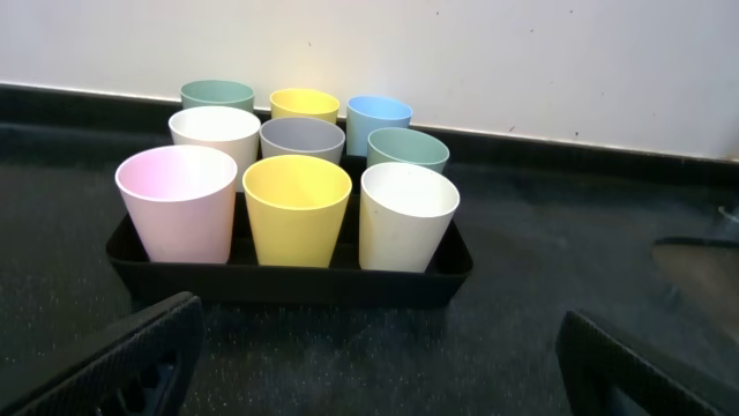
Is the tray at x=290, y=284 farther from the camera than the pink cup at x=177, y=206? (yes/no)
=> Yes
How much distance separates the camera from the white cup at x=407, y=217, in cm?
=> 26.0 centimetres
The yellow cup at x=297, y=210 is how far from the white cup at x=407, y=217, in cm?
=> 7.5 centimetres
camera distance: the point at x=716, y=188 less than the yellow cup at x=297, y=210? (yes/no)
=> No
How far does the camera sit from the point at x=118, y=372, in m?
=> 0.071 metres
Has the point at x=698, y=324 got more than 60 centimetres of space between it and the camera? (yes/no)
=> No
